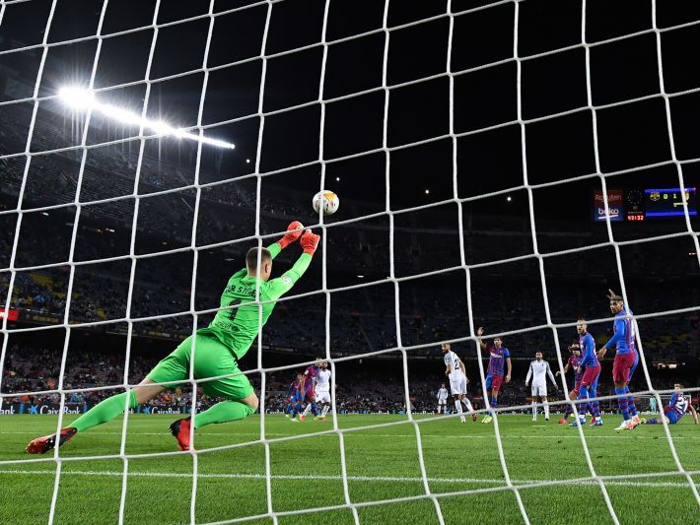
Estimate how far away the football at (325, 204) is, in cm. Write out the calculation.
Endpoints: (312, 202), (339, 202)
Actual span ≈ 20.7 cm
Span in the image = 339 - 312 = 27 px
Focal length ≈ 640 px
Depth = focal length · actual span / span in the image = 640 · 20.7 / 27 = 490.7 cm
